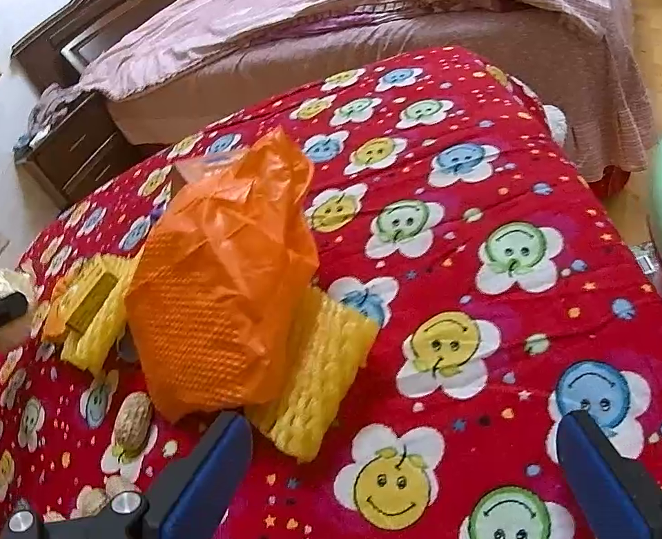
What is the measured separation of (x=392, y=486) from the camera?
4.98 inches

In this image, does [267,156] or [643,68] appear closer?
[267,156]

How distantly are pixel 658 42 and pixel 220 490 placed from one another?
212.0cm

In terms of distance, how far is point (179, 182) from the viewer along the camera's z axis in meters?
0.197

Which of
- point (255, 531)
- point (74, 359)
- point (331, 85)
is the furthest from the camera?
point (331, 85)

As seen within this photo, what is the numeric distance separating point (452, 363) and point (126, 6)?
2446 millimetres

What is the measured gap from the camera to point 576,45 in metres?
0.569

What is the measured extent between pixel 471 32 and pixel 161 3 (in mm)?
1994

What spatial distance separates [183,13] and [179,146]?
1.796m

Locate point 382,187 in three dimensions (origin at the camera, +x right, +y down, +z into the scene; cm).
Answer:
(2.7, -4.5, 22.7)

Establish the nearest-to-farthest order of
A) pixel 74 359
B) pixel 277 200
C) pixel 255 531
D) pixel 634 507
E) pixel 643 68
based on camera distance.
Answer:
pixel 634 507
pixel 255 531
pixel 277 200
pixel 74 359
pixel 643 68

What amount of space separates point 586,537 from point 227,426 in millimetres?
109

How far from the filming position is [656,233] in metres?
0.140

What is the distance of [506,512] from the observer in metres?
0.106

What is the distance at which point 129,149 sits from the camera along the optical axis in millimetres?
1746

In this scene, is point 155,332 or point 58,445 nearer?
point 155,332

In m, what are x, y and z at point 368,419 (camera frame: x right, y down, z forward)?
(0.013, 0.054, 0.146)

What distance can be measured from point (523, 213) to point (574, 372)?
0.080 m

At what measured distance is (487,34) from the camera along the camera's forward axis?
65.4cm

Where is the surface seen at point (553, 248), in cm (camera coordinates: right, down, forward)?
(9.1, -1.0, 15.7)

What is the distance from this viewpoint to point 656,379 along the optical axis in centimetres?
10.8

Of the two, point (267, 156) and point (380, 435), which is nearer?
point (380, 435)

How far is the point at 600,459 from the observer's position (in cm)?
7.4
